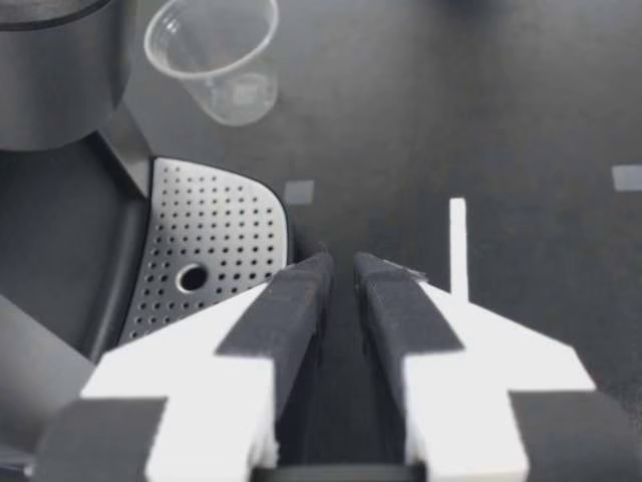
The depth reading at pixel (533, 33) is 19 inches.
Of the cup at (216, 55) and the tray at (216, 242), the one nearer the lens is the tray.
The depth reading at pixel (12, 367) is 12 inches.
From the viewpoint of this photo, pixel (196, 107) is 21 inches away.
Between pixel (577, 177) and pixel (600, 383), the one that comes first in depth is pixel (600, 383).
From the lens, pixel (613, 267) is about 15 inches away.
